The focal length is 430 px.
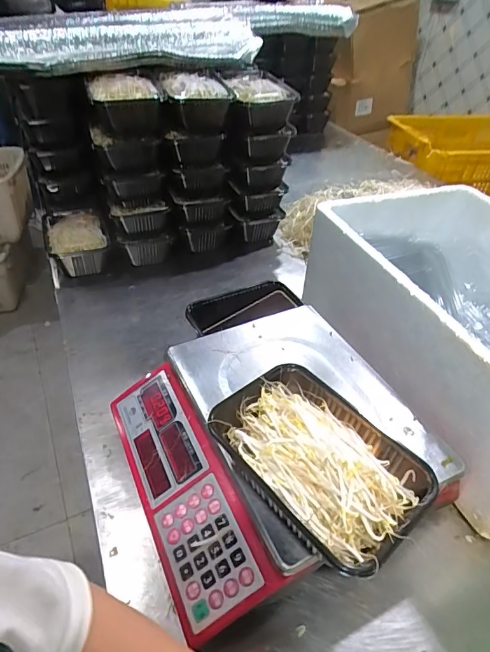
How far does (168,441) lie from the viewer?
0.503m

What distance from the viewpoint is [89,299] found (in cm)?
80.8

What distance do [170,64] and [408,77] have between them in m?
1.910

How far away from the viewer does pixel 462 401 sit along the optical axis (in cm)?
46.3

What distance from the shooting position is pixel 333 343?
0.568 metres

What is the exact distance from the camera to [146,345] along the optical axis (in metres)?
0.707

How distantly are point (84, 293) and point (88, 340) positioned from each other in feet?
0.508

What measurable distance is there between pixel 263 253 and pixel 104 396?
0.461 meters

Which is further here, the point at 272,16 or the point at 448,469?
the point at 272,16

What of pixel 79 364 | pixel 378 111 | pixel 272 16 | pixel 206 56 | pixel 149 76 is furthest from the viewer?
pixel 378 111

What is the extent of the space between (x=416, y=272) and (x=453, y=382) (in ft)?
0.749

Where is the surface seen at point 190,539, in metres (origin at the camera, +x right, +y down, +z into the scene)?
(-0.054, 0.211, 0.425)

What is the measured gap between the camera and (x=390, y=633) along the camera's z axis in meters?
0.413

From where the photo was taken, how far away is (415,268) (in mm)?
645

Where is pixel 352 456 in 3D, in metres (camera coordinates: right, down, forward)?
(0.088, 0.107, 0.350)

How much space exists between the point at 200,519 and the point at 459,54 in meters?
2.421

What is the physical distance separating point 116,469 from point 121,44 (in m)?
0.763

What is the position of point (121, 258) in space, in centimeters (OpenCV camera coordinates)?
(-24.6, -13.4, 85.4)

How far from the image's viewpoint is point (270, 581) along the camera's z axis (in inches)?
14.62

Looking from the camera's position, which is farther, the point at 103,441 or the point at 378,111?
the point at 378,111

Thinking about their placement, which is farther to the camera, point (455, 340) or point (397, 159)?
point (397, 159)

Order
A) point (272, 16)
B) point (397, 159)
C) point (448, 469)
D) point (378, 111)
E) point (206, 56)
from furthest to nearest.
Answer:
point (378, 111) > point (397, 159) > point (272, 16) > point (206, 56) > point (448, 469)

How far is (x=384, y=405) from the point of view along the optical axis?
19.26 inches
